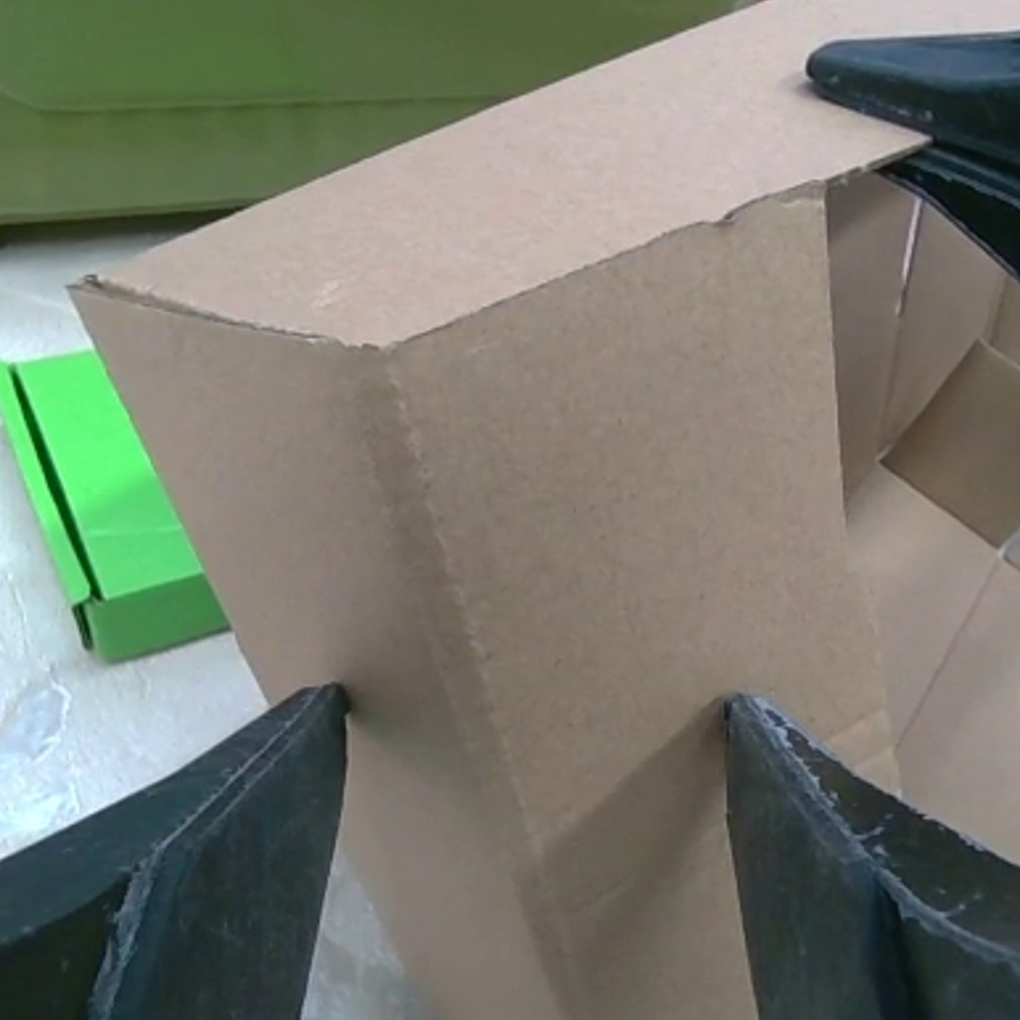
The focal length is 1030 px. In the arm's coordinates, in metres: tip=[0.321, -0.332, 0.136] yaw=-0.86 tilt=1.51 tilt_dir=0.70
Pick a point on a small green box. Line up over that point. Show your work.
Small green box: pixel (130, 572)
Where the gripper would land: (533, 717)
Offset right in the image: about -0.082 m
Offset up in the image: about 0.077 m
Image right, in the arm's axes = (cos(yaw), sin(yaw)) = (cos(-0.86), sin(-0.86)) = (0.652, -0.758)
Image up, in the arm's axes = (-sin(yaw), cos(yaw)) = (0.758, 0.652)
Move = offset right * image right + offset up * image up = -0.082 * (0.652, -0.758) + 0.077 * (0.758, 0.652) = (0.005, 0.112) m
Goal = tip + move = (0.321, -0.332) + (0.005, 0.112) = (0.326, -0.220) m
Distance to move = sqrt(0.005^2 + 0.112^2) = 0.112 m
Already lined up (within 0.02 m)? 0.112 >= 0.02, so no
